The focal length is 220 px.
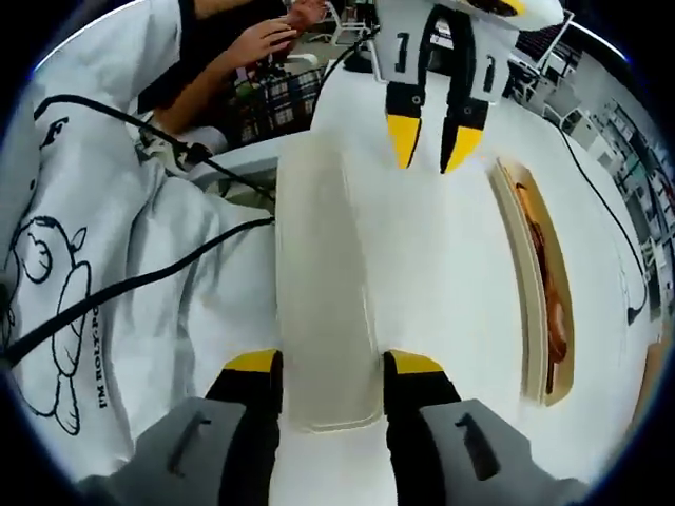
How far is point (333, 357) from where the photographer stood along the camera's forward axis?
11.6 centimetres

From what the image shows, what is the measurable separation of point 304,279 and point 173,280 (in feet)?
0.275

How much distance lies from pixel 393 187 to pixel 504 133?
0.842 ft

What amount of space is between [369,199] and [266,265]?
0.304 feet

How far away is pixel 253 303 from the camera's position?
5.49 inches

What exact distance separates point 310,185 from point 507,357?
8.07 inches

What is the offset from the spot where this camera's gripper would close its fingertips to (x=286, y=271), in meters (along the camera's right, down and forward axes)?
(-0.043, -0.043, 0.014)

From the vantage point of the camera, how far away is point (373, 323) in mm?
127

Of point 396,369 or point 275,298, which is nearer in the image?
point 396,369

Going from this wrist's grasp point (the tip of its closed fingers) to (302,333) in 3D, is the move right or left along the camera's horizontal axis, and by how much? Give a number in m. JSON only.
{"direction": "left", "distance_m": 0.030}

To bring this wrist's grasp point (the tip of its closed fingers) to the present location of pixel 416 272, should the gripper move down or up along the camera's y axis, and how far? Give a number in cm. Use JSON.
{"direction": "up", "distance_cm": 4.2}

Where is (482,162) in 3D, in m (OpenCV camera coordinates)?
(0.164, -0.100, 0.193)

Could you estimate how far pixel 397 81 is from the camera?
0.094 m

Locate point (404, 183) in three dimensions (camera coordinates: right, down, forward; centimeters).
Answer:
(5.8, -5.8, 17.4)

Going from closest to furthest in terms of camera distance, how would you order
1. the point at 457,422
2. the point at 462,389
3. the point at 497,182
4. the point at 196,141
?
1. the point at 457,422
2. the point at 462,389
3. the point at 497,182
4. the point at 196,141

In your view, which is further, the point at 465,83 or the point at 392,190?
the point at 392,190

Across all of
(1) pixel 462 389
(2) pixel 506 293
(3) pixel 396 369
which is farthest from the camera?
(2) pixel 506 293

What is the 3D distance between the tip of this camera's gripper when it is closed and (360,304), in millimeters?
25

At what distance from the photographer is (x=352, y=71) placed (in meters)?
0.288

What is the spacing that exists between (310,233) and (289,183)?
0.050 metres

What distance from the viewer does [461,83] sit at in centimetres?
9.5

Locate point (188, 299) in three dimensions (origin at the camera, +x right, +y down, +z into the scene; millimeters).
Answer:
(-92, 30, 116)

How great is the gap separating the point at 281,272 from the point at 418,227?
0.338 feet

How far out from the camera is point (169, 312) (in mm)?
101

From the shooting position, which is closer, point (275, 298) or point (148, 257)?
point (148, 257)

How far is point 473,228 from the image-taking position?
157mm

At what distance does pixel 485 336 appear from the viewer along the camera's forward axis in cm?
12.2
